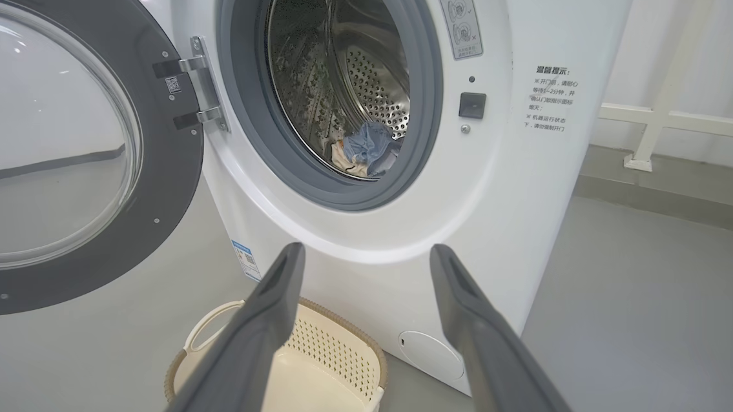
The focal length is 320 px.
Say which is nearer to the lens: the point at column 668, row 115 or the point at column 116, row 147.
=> point at column 116, row 147
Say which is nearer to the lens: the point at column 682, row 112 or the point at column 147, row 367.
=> point at column 147, row 367
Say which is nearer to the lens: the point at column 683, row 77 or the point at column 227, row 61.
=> point at column 227, row 61
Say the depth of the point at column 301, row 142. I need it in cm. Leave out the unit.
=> 55.8
